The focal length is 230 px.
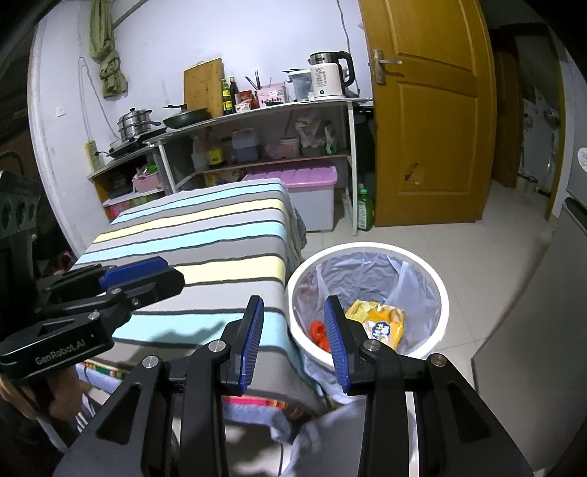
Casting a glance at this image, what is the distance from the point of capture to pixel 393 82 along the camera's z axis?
2.536 ft

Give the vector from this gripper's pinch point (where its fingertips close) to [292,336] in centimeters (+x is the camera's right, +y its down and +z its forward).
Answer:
(0.0, 7.3, 13.1)

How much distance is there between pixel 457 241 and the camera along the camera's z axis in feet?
3.431

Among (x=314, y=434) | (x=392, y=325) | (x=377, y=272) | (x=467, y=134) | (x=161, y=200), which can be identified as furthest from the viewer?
(x=467, y=134)

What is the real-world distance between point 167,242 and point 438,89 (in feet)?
4.287

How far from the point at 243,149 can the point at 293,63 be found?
65.2cm

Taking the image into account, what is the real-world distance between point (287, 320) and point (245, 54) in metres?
1.543

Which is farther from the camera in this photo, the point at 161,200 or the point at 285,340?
the point at 161,200

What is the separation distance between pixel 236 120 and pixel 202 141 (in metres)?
0.249

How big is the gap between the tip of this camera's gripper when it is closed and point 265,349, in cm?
10.8

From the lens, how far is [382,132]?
3.068 feet

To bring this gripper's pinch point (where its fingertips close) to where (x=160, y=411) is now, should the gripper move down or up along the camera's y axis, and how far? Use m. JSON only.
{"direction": "down", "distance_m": 0.018}

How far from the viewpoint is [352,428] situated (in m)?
0.180

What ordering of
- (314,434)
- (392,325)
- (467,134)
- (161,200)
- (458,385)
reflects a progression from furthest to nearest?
(467,134) > (161,200) > (392,325) > (314,434) > (458,385)

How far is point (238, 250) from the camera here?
35.3cm

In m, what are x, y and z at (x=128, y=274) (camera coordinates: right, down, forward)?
(-0.124, 0.021, 0.137)

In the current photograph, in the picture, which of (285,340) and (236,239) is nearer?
(285,340)

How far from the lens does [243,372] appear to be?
0.069 meters

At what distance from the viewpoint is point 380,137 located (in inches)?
37.40

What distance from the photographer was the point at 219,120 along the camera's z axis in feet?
2.988

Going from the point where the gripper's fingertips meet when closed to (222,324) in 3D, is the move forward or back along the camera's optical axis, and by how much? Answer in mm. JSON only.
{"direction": "forward", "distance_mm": 108}

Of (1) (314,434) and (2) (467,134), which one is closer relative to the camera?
(1) (314,434)

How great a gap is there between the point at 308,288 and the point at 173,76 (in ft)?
5.698

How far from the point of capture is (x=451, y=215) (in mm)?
1156

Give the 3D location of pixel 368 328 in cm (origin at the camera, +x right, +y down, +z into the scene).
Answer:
(14.2, 15.5, 38.7)

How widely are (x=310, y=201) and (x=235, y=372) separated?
1130mm

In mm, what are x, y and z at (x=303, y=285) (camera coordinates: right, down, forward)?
(19, 63, 362)
